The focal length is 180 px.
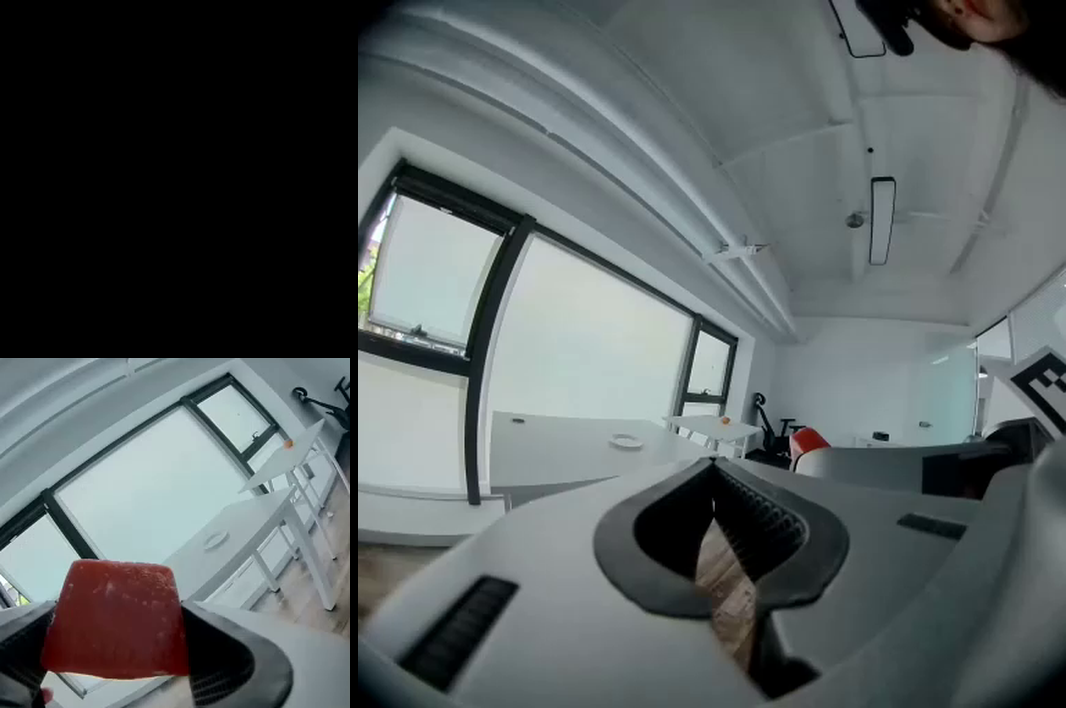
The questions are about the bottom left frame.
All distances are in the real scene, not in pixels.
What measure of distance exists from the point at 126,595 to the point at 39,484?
1453 millimetres

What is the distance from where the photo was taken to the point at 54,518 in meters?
1.269

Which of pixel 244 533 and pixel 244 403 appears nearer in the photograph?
pixel 244 533

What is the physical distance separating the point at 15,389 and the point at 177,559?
1.323 meters

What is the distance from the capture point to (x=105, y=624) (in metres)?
0.080

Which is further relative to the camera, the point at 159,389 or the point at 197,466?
the point at 197,466

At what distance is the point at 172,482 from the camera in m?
1.681

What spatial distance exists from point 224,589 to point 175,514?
0.888 m

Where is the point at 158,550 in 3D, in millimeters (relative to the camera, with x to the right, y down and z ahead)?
(-139, 155, 1628)

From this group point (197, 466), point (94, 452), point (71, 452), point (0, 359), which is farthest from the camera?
point (197, 466)

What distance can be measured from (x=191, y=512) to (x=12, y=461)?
1563 mm

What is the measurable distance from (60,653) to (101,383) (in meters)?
1.451

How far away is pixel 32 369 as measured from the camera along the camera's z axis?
0.538 meters

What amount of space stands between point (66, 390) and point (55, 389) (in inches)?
2.80

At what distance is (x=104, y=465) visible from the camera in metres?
1.490

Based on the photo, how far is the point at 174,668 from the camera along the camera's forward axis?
0.268ft

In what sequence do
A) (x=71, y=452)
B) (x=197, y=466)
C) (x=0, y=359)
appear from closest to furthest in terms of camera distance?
(x=0, y=359)
(x=71, y=452)
(x=197, y=466)

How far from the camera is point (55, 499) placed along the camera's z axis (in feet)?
4.180

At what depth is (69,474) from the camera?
133.8 centimetres

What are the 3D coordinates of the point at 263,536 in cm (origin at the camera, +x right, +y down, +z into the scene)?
(35.7, 1.7, 76.3)

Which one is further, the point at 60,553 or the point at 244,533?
the point at 60,553

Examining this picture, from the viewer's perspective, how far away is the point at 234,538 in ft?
2.756

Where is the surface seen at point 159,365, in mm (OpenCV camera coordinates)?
(-32, -1452, 1271)
